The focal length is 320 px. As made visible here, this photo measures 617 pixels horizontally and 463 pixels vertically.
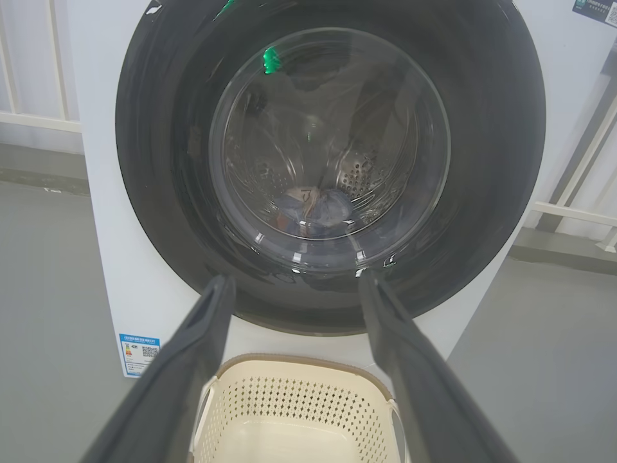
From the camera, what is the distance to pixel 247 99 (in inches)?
14.52

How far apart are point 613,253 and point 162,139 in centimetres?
189.0

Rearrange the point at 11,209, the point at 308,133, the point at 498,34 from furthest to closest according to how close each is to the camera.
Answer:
the point at 11,209 → the point at 308,133 → the point at 498,34

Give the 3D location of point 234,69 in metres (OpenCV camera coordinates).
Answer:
(-0.080, -0.176, 0.336)

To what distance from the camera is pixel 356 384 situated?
532mm

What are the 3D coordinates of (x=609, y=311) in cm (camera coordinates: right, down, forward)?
(104.8, 27.9, 106.7)

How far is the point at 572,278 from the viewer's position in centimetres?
125.6

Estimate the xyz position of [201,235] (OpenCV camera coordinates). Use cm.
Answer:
(-13.7, 0.6, 40.5)

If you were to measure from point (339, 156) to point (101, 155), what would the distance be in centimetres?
30.3

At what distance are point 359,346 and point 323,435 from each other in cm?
17.4

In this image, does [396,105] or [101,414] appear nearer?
[396,105]

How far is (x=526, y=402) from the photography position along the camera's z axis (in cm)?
69.1

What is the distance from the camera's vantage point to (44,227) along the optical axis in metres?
0.96

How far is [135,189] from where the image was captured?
1.187 feet

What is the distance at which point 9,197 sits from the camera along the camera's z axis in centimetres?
106.8

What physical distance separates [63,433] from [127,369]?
4.99 inches

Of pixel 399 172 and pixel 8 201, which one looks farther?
pixel 8 201

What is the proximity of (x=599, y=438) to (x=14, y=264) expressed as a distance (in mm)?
1438

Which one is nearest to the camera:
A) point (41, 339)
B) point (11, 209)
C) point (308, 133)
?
point (308, 133)

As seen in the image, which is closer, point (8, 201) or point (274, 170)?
point (274, 170)

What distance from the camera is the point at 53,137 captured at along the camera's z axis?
1128mm

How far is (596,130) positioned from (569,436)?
3.813 ft

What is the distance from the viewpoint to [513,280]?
46.20 inches
